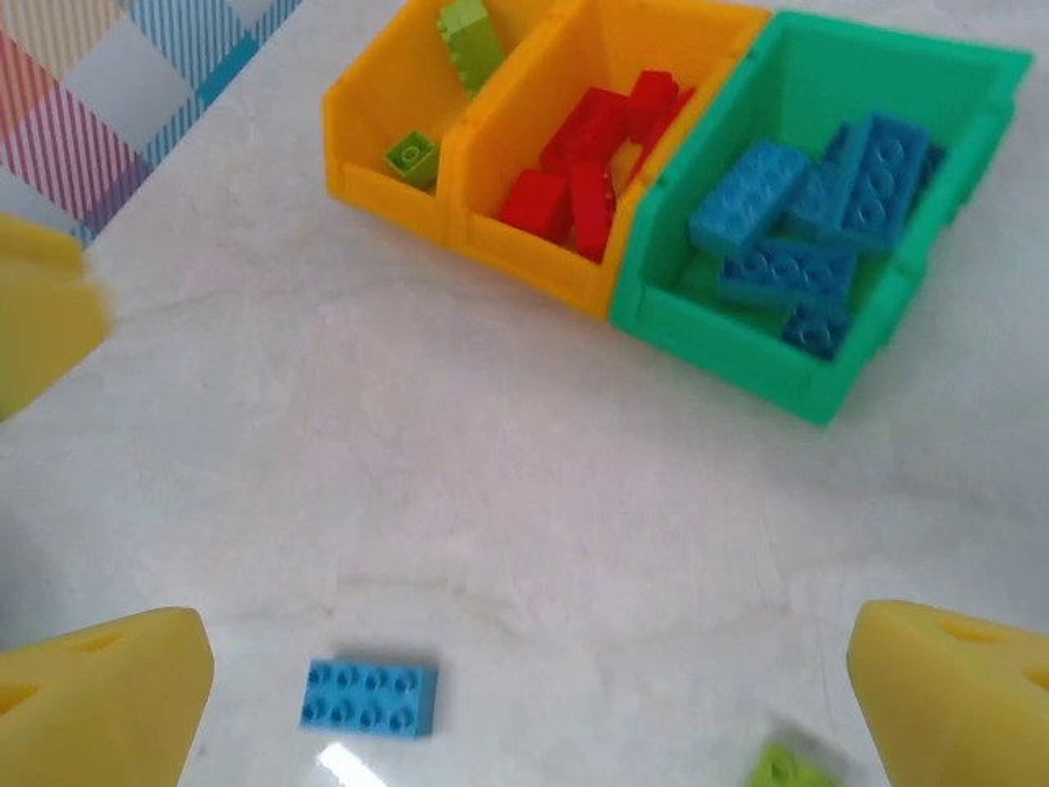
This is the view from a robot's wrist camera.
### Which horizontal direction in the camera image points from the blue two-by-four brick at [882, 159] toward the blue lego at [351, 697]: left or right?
left

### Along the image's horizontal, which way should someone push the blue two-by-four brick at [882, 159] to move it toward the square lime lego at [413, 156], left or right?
left

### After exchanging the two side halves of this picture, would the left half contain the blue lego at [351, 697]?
no

